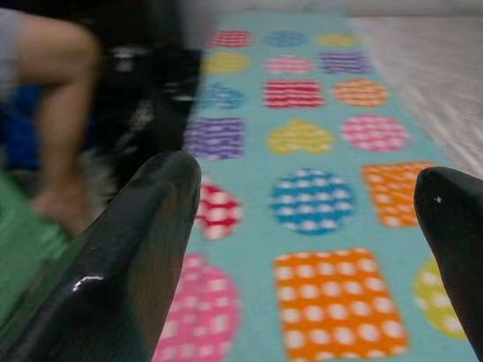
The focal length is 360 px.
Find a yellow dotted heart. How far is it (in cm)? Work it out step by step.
Position in the image: (302, 136)
Opposite edges: (270, 136), (332, 136)
Span in the image = 332 - 270 = 62 px
Real span ≈ 12.3 cm
Depth = focal length × real span / span in the image = 360 × 12.3 / 62 = 71.4 cm
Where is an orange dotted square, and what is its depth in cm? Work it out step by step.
Position in the image: (338, 310)
Opposite edges: (279, 310), (392, 300)
Span in the image = √((392 - 279)² + (310 - 300)²) = 113 px
Real span ≈ 13.7 cm
Depth = focal length × real span / span in the image = 360 × 13.7 / 113 = 43.6 cm
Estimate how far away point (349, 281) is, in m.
0.456
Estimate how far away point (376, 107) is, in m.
0.795
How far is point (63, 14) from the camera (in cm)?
94.1
